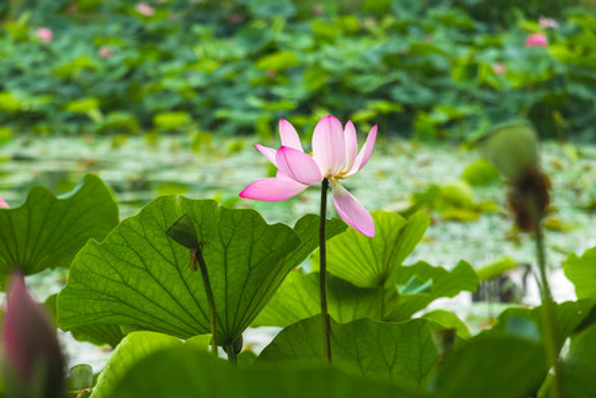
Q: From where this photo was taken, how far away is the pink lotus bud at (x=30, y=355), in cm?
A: The camera sees the pink lotus bud at (x=30, y=355) at a depth of 110.9 centimetres.
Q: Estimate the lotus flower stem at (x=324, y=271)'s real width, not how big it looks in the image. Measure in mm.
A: The estimated width of the lotus flower stem at (x=324, y=271) is 9 millimetres.
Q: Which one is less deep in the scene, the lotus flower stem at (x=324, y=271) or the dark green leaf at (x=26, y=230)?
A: Measured from the camera, the closer of the lotus flower stem at (x=324, y=271) and the dark green leaf at (x=26, y=230) is the lotus flower stem.
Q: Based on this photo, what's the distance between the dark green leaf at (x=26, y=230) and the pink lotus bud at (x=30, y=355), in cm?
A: The distance separating the dark green leaf at (x=26, y=230) and the pink lotus bud at (x=30, y=355) is roughly 127.4 centimetres.
